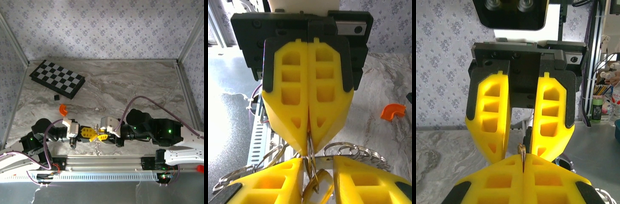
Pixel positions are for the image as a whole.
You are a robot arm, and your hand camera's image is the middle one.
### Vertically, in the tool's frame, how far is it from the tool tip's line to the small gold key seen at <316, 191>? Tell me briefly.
Target offset 0.013 m down.

